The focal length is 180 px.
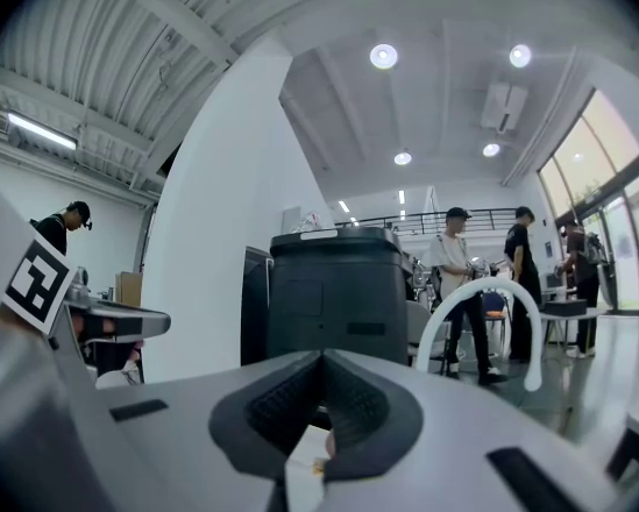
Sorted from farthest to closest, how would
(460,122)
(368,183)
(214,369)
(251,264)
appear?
(368,183), (460,122), (251,264), (214,369)

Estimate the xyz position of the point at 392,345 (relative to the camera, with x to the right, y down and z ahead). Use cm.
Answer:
(22.8, 27.8, 48.6)

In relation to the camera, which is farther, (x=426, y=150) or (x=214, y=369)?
(x=426, y=150)

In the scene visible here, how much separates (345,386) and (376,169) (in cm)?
623.1

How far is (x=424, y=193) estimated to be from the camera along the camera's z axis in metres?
5.059

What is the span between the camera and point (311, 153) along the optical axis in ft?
17.108

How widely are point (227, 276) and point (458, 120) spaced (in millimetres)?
5832

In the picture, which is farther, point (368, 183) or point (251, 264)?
point (368, 183)

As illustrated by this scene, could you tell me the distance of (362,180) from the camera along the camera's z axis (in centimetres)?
563.8

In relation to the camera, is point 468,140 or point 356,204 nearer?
point 468,140

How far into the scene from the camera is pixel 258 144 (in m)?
0.610

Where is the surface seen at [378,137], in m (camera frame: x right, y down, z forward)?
(1.662, -3.379, 4.335)

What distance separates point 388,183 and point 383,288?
5.842m

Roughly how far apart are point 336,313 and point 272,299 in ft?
0.895

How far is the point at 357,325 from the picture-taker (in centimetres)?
52.2

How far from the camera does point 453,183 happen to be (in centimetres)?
450.4

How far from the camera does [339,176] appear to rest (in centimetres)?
580.1

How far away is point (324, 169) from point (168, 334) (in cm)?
640.1

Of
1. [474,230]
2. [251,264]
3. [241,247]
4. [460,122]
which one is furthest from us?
[474,230]

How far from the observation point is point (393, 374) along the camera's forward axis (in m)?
0.068

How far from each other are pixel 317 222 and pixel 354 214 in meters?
5.822

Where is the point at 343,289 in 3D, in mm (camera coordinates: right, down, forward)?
(80, 108, 562)

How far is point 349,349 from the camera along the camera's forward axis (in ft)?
1.671
